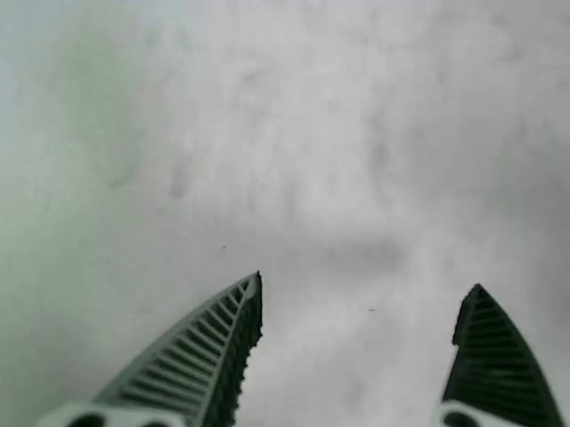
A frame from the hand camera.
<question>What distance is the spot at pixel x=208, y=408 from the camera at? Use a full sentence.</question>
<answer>The spot at pixel x=208, y=408 appears at a camera distance of 75 millimeters.</answer>
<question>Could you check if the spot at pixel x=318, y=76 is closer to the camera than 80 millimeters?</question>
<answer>no</answer>
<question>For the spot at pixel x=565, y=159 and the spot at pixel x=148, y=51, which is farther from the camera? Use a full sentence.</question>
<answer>Between the spot at pixel x=565, y=159 and the spot at pixel x=148, y=51, the more distant from the lens is the spot at pixel x=148, y=51.</answer>
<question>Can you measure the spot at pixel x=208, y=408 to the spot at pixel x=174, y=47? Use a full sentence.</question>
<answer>The Euclidean distance from the spot at pixel x=208, y=408 to the spot at pixel x=174, y=47 measures 139 millimeters.</answer>
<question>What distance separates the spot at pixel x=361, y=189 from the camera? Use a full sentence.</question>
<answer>From the lens, the spot at pixel x=361, y=189 is about 149 millimeters away.</answer>
